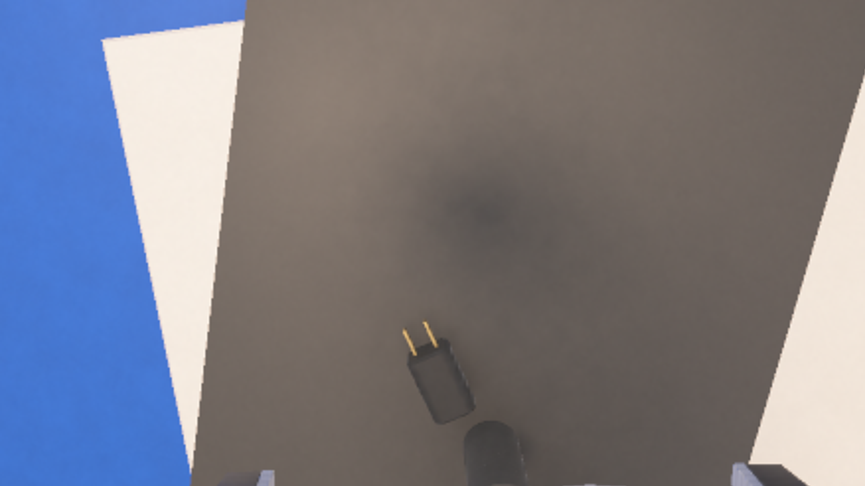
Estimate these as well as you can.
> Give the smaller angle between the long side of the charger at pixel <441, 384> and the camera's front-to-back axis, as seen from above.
22 deg
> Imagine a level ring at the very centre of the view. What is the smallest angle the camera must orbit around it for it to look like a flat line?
78 deg
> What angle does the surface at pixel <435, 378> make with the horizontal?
0 deg
